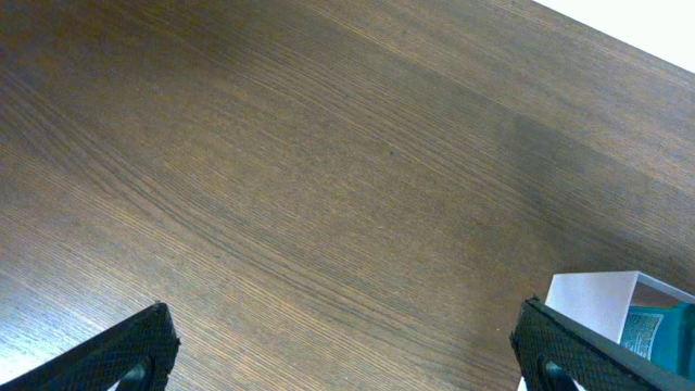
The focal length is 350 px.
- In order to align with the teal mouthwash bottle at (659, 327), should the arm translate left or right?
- right
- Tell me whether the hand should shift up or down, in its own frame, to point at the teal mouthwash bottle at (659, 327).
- down
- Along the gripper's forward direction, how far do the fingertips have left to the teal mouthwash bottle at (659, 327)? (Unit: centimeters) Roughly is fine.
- 9 cm
